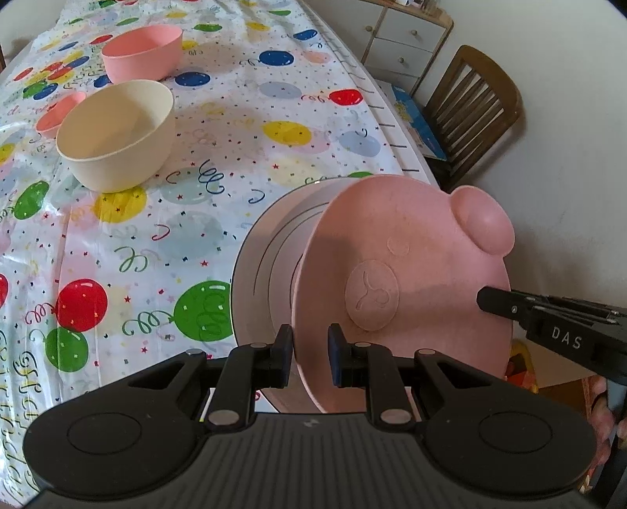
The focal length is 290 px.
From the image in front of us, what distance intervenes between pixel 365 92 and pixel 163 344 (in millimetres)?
390

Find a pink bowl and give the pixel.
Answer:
[144, 50]

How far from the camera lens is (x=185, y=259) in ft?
0.680

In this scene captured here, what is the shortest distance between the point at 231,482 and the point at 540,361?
1.107 m

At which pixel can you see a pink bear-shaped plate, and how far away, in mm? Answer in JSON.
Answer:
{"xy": [404, 273], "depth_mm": 209}

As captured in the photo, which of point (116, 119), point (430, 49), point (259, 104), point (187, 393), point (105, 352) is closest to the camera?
point (187, 393)

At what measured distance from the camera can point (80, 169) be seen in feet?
0.554

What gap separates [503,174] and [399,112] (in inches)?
16.23

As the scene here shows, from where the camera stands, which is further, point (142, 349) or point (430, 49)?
point (430, 49)

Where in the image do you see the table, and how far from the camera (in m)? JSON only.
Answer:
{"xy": [235, 129], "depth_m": 0.274}

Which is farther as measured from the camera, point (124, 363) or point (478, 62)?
point (478, 62)

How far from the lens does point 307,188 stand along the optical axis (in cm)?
21.4

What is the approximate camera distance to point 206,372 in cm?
8.5

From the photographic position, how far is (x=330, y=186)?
0.713 ft

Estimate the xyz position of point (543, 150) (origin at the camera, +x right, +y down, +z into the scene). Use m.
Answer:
(0.700, -0.330, 0.624)

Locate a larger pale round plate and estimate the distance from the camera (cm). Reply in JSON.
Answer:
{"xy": [271, 250], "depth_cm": 19.4}

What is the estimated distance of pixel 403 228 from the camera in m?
0.214

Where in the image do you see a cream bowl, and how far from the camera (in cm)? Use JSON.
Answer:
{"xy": [118, 133], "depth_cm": 23.5}

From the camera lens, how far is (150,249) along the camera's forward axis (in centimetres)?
20.3

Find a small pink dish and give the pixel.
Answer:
[59,114]

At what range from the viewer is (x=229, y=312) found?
19.9 centimetres

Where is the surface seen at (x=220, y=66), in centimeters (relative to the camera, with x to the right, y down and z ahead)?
(-12.2, -26.6, 32.4)
